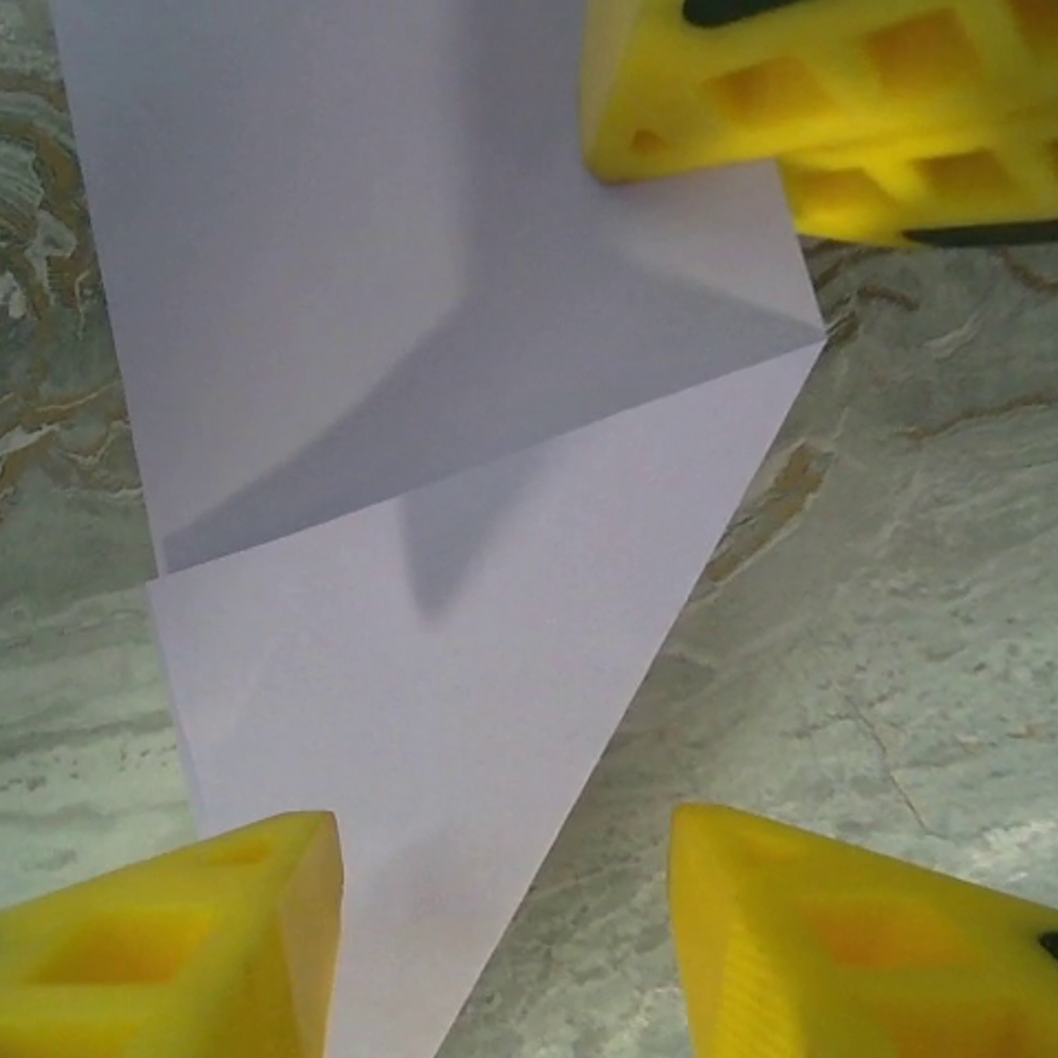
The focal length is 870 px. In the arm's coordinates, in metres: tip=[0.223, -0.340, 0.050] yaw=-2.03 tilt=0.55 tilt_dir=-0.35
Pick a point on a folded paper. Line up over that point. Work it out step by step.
Folded paper: pixel (433, 662)
Spot straight below the gripper: (514, 796)
Offset right in the image ≈ -0.012 m
Offset up in the image ≈ 0.019 m
Image right, in the arm's axes = (cos(yaw), sin(yaw)) = (cos(-2.03), sin(-2.03)) = (-0.443, -0.896)
Image up, in the arm's axes = (-sin(yaw), cos(yaw)) = (0.896, -0.443)
Move = offset right × image right + offset up × image up = -0.012 × (-0.443, -0.896) + 0.019 × (0.896, -0.443) = (0.022, 0.002) m
Goal = tip + move = (0.223, -0.340) + (0.022, 0.002) = (0.245, -0.338) m
Distance to move = √(0.022² + 0.002²) = 0.022 m
Already lined up (within 0.02 m)? 0.022 ≥ 0.02, so no
